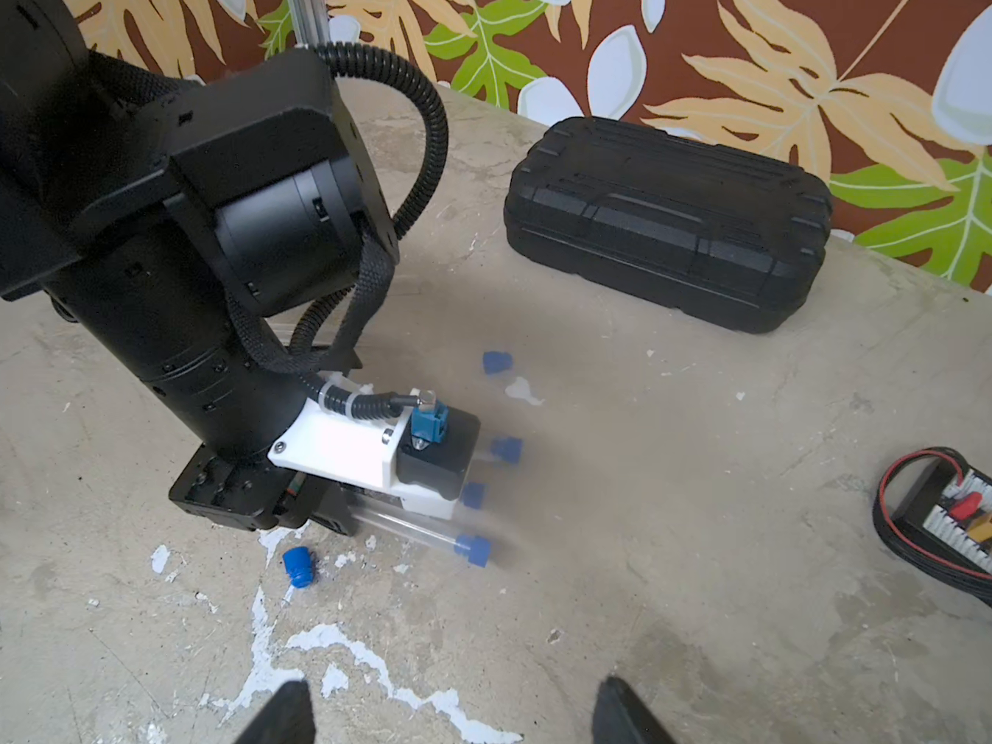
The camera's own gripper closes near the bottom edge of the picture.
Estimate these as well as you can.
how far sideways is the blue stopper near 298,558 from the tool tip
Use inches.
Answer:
Left 3.8 inches.
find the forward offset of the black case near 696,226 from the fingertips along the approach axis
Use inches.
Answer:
13.4 inches.
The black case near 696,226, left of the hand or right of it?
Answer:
Right.
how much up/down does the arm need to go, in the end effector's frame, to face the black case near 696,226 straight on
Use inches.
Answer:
Up 1.8 inches.
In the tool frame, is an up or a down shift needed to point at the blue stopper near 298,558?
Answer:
Down.
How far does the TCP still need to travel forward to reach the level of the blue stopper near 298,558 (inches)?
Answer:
7.0 inches.
